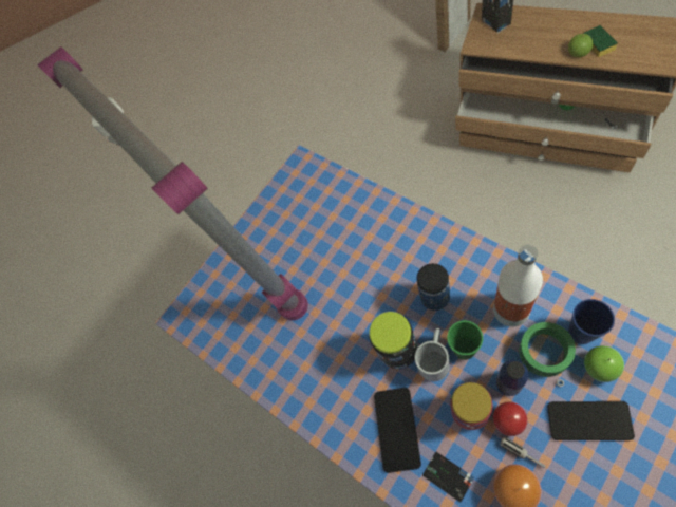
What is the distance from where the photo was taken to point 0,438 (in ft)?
7.066

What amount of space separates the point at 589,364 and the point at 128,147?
0.907 m

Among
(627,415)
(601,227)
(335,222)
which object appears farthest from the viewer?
(601,227)

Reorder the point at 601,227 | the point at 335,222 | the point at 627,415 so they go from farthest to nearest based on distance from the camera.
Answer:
the point at 601,227 → the point at 335,222 → the point at 627,415

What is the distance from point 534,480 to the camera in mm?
869

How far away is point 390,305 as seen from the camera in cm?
112.7

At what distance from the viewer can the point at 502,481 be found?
877mm

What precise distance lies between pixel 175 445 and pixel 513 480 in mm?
1492

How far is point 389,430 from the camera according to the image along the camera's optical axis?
3.315ft

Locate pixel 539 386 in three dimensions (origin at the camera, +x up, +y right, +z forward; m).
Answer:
(-0.268, 0.406, 0.987)

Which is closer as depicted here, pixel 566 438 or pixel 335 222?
pixel 566 438

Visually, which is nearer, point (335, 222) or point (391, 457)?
point (391, 457)

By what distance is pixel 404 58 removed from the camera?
2.532 metres

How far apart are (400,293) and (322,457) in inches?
38.41

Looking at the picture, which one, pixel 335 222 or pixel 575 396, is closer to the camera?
pixel 575 396

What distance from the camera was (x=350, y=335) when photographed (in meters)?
1.120

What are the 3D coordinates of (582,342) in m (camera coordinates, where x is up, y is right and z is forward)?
(-0.180, 0.493, 0.981)

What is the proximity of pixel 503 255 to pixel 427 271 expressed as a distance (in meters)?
0.223

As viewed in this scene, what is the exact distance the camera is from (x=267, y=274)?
0.982 m

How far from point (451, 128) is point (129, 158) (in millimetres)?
1660

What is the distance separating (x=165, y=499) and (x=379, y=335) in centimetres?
141.5

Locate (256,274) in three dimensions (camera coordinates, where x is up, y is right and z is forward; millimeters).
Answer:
(-39, -155, 959)

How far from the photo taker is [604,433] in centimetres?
91.9
